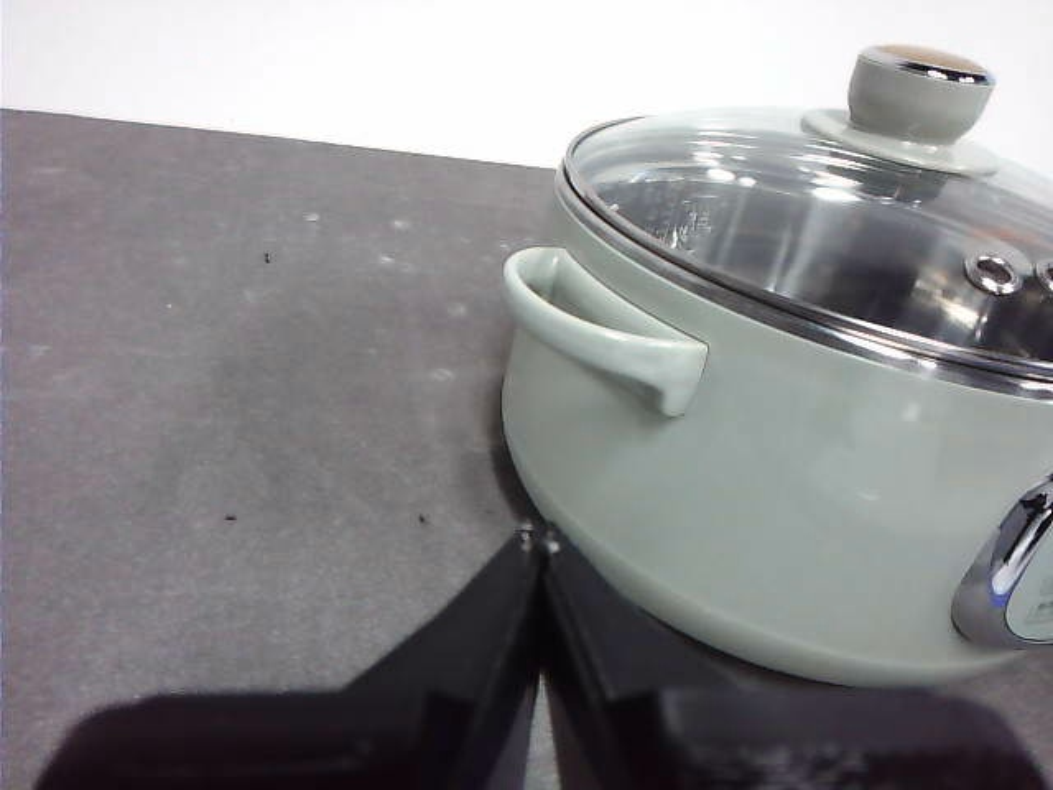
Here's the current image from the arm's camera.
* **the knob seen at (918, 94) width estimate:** 4 cm
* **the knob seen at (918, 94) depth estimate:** 25 cm
